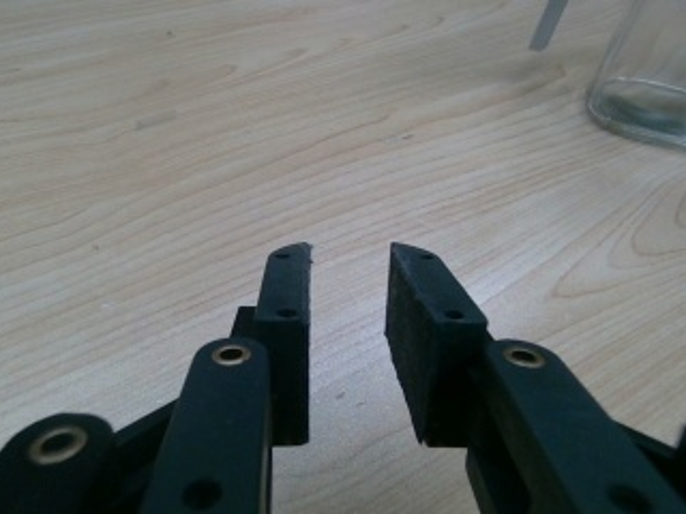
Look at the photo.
The surface at (213, 358) lies at roughly 69mm from the camera.
Weighing the surface at (412, 333) against the surface at (228, 480) for camera distance, the nearer is the surface at (228, 480).
The straight-line distance between the surface at (228, 480) and the surface at (412, 333) is 49mm.
The distance separating the surface at (213, 358) and the surface at (504, 365) is roughly 44mm.
The range from the camera to the surface at (301, 285) is 89mm.
The distance of the surface at (301, 285) from the surface at (481, 437) is about 40mm.
The range from the camera to the surface at (481, 437) is 76mm.
